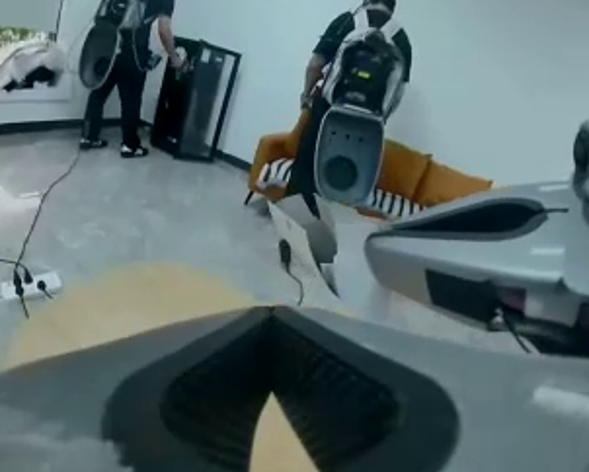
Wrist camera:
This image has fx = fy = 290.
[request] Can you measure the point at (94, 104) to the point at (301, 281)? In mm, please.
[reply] About 1939 mm apart.
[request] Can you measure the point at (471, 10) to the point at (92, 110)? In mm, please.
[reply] About 2864 mm apart.
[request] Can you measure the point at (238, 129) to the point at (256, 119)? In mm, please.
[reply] About 203 mm apart.
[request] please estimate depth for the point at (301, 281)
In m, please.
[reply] 1.513 m or so.
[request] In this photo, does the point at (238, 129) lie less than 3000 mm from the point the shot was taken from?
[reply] yes
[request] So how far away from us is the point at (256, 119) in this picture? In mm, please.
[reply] Depth: 2368 mm.
